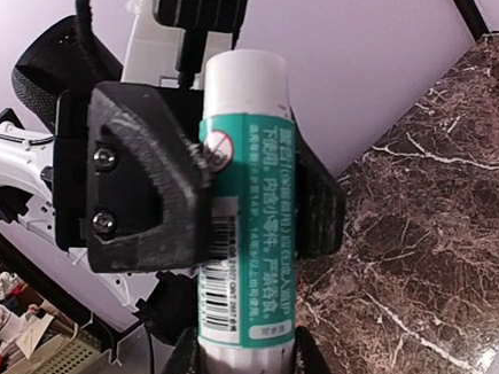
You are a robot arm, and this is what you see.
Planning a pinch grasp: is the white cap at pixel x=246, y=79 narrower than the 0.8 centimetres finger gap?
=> No
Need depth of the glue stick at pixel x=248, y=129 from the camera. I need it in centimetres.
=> 8.6 centimetres
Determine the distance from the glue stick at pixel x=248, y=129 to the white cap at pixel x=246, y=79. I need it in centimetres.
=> 1.2 centimetres
